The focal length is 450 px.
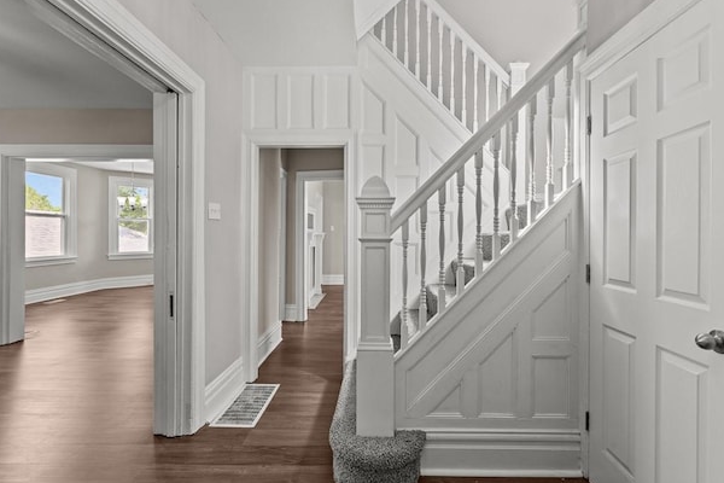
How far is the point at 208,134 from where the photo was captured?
281 centimetres

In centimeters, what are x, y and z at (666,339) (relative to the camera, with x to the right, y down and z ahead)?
(107, 34, 158)

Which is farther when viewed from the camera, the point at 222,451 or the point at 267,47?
the point at 267,47

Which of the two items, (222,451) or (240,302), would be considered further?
(240,302)

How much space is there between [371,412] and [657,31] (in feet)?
6.34

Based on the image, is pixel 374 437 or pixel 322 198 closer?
pixel 374 437

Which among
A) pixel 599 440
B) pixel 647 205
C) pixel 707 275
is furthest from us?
pixel 599 440

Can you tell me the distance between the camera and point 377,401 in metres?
2.15

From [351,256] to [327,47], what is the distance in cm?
151

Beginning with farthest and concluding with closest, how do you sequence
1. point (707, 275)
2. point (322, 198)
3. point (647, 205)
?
1. point (322, 198)
2. point (647, 205)
3. point (707, 275)

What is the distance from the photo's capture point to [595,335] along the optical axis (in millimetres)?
2104

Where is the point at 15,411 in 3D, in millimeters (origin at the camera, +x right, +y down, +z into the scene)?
(-2234, 1092, 2956)

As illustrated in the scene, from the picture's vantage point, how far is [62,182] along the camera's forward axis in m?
8.00

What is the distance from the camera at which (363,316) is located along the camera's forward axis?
2.15m

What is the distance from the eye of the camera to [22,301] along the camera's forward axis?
196 inches

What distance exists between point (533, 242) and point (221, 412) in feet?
7.19

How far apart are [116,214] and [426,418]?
8953mm

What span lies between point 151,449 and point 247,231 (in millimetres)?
1654

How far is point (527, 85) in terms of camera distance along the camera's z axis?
2.25m

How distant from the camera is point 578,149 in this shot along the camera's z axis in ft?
7.40

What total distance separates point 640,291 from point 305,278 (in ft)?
15.5

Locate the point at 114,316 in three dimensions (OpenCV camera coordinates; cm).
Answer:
(-340, 103, 628)

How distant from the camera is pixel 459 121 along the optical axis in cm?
364
